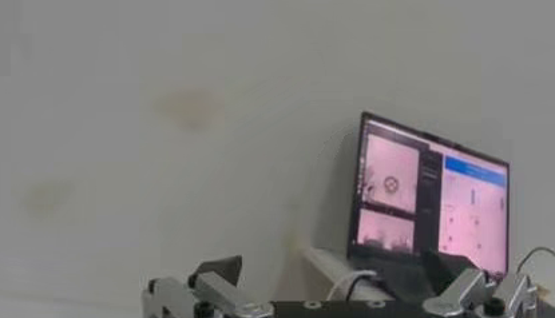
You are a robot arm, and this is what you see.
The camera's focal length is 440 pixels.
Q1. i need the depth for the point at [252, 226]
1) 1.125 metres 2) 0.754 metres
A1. 2)

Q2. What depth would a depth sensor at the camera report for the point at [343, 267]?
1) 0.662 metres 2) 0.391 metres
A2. 1)

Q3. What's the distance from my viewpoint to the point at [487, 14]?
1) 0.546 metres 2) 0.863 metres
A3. 2)

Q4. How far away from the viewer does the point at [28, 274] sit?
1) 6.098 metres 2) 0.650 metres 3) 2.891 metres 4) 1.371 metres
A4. 2)

